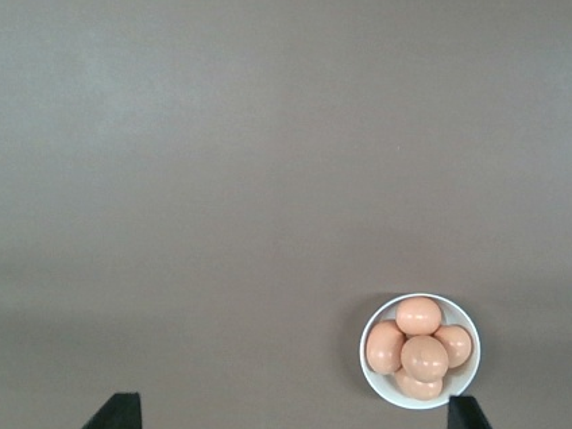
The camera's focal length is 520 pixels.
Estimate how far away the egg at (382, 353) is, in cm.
50.0
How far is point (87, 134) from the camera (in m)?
0.545
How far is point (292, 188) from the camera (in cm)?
54.6
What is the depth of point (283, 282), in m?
0.557
